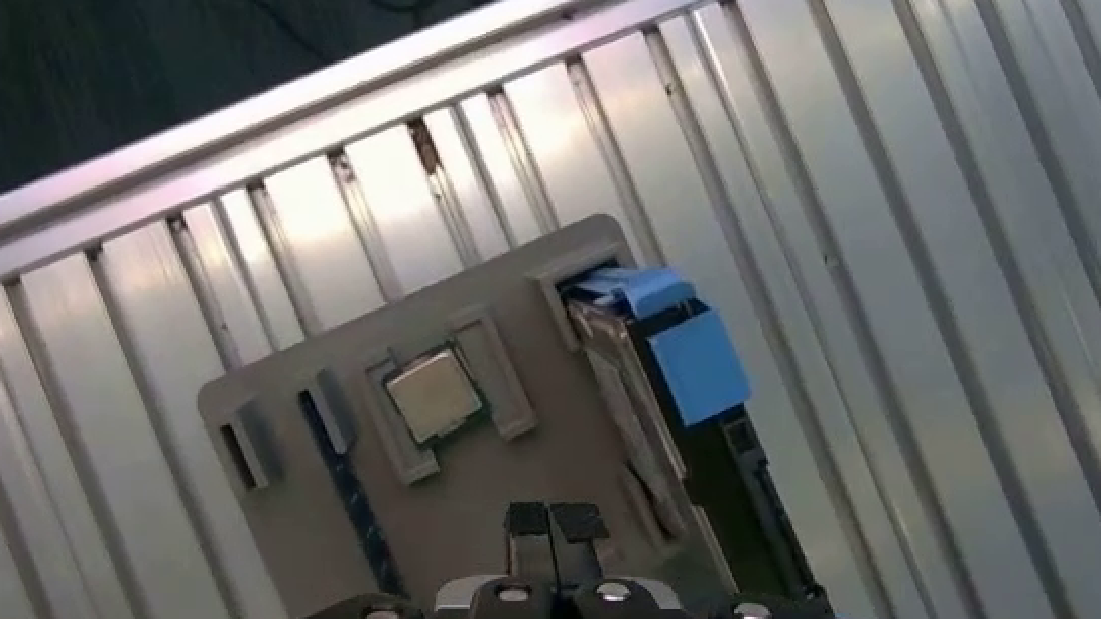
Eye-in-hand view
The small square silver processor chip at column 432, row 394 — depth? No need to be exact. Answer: 0.35 m
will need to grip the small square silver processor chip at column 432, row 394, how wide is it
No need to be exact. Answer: 0.03 m
